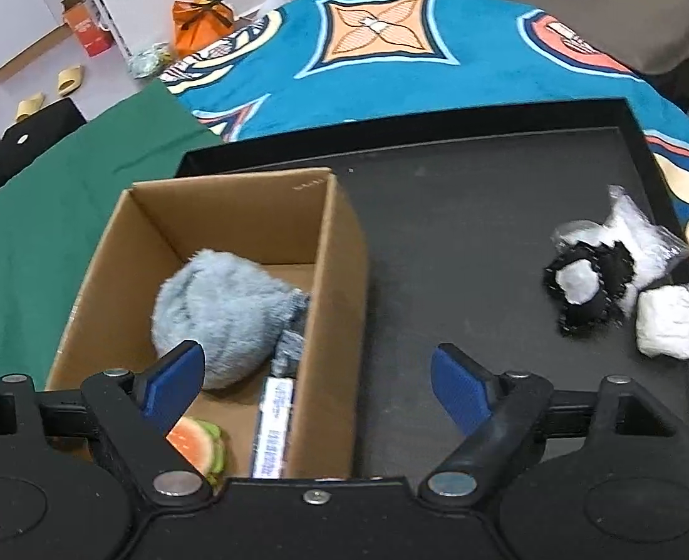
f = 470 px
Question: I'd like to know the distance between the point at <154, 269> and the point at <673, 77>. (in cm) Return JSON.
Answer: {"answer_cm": 56.2}

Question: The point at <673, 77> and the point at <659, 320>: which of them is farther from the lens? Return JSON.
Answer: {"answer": "point at <673, 77>"}

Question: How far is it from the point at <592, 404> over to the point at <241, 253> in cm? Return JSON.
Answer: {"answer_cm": 26.4}

